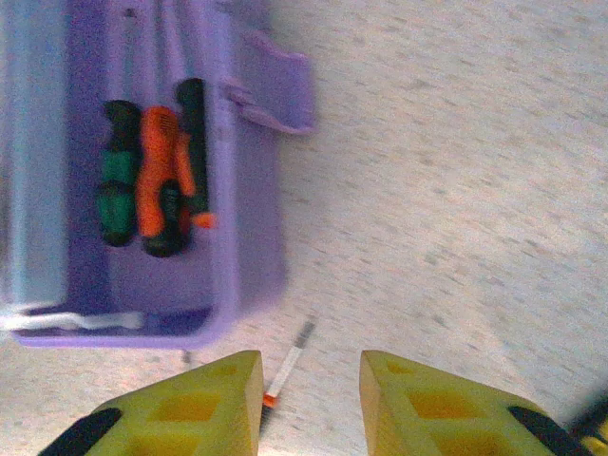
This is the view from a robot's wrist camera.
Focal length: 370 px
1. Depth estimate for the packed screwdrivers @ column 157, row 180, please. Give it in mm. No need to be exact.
Approximately 233mm
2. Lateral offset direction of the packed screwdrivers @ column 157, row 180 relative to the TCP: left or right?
Left
